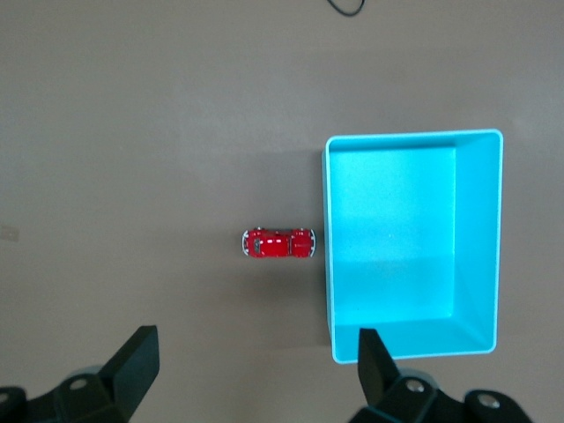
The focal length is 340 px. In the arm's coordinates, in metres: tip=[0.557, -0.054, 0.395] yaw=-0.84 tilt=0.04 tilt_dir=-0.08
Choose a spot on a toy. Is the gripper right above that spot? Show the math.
Toy: at (263, 242)
Where the gripper would land: (268, 227)
Gap right in the image ≈ -0.009 m
Gap up in the image ≈ -0.019 m
Image right, in the arm's axes = (cos(yaw), sin(yaw)) = (cos(-0.84), sin(-0.84)) = (0.667, -0.745)
Image up, in the arm's axes = (-sin(yaw), cos(yaw)) = (0.745, 0.667)
Move = gap right × image right + gap up × image up = -0.009 × (0.667, -0.745) + (-0.019) × (0.745, 0.667) = (-0.020, -0.006) m
New position = tip + move = (0.557, -0.054) + (-0.020, -0.006) = (0.537, -0.060) m
Distance to move = √((-0.020)² + (-0.006)²) = 0.021 m
Lined up (within 0.02 m)? 0.021 ≥ 0.02, so no
